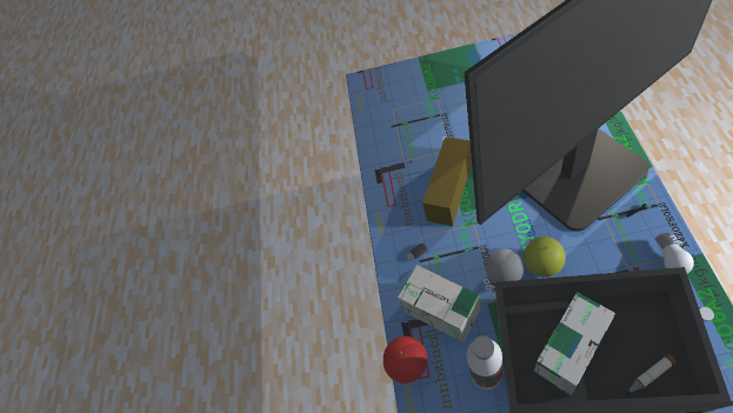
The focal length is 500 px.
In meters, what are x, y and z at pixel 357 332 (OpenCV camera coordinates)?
(-0.028, 0.397, 1.606)

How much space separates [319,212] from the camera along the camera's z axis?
1877 mm

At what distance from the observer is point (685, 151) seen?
1.658 meters

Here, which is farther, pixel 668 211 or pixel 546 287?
pixel 668 211

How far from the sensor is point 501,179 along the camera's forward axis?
73.9cm

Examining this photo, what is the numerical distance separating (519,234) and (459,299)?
202 mm

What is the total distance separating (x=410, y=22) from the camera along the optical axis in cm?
232.1

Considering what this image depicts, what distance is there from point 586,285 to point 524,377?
0.180m

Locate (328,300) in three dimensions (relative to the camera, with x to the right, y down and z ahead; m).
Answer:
(-0.122, 0.310, 1.685)

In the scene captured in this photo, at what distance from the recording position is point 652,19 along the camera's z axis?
2.288ft

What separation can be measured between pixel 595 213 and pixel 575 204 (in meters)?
0.040

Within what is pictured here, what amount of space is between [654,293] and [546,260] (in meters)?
0.193

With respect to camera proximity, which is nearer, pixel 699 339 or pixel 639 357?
pixel 699 339

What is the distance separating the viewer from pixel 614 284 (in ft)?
2.592

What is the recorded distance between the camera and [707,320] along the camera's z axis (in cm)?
77.5

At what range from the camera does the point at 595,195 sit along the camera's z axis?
0.923 m

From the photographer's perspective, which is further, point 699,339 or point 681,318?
point 681,318
